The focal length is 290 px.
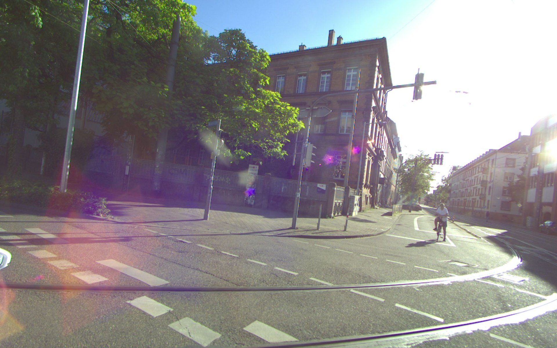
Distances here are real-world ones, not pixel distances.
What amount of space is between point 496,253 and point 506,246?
443 cm

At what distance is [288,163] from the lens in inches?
1025

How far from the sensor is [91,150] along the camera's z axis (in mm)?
16253

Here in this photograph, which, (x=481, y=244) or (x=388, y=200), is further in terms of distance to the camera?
(x=388, y=200)

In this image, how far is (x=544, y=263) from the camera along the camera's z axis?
10.5 metres

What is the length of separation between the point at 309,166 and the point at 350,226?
5610 mm

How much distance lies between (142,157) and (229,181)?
5589mm

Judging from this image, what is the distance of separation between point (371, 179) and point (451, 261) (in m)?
24.6

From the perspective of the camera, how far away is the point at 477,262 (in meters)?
8.86

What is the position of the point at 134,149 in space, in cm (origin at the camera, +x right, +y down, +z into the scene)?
(-831, -178, 1636)

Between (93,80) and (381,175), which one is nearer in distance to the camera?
(93,80)

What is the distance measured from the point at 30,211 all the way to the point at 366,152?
24077mm

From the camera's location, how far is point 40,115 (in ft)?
34.9

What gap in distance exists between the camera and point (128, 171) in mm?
13606

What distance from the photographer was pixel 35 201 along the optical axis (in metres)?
8.41

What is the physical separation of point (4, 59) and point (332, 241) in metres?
12.7

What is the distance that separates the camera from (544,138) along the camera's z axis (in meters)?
43.2

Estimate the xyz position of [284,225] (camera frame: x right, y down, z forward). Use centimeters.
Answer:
(17, 166, 1134)

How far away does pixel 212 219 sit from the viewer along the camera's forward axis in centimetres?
1062

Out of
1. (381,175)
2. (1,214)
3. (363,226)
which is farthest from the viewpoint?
(381,175)

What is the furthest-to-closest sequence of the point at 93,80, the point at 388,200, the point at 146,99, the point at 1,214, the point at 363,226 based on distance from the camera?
the point at 388,200, the point at 363,226, the point at 146,99, the point at 93,80, the point at 1,214

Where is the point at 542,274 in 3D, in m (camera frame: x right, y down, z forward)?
(7.44, 2.54, 8.11)

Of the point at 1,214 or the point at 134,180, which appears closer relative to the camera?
the point at 1,214
